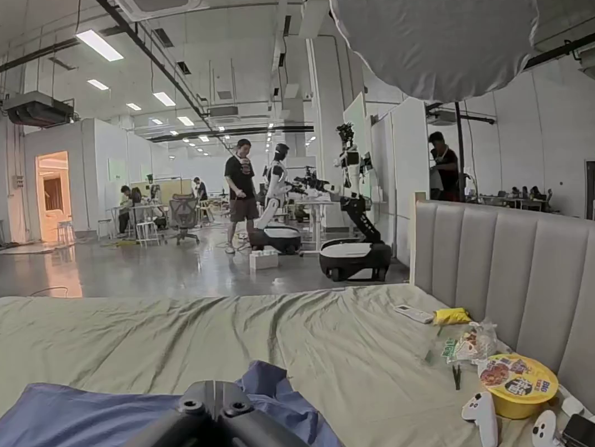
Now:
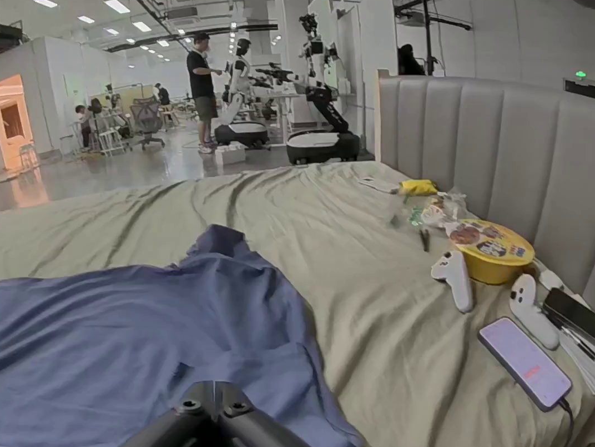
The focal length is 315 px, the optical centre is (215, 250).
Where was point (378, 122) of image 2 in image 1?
[413, 242]
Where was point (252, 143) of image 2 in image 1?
[285, 248]
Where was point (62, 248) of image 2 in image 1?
[104, 359]
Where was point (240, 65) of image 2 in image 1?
[278, 171]
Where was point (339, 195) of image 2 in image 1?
[375, 326]
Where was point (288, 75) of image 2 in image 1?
[325, 185]
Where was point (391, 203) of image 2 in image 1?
[425, 335]
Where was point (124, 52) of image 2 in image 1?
[166, 143]
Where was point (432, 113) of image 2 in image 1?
[467, 240]
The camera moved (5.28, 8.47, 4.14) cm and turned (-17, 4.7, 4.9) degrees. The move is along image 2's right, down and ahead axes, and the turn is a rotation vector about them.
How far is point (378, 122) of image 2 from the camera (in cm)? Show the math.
In image 1: (413, 242)
Lens distortion: too large to triangulate
Depth: about 107.6 cm
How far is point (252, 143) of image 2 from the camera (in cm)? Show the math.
In image 1: (285, 248)
Lens distortion: small
With the camera's turn undone = (285, 248) rotated by (17, -4.7, -4.9) degrees = (256, 147)
Shift in x = 256 - 252 = 4 px, too small to triangulate
Depth: about 394.2 cm
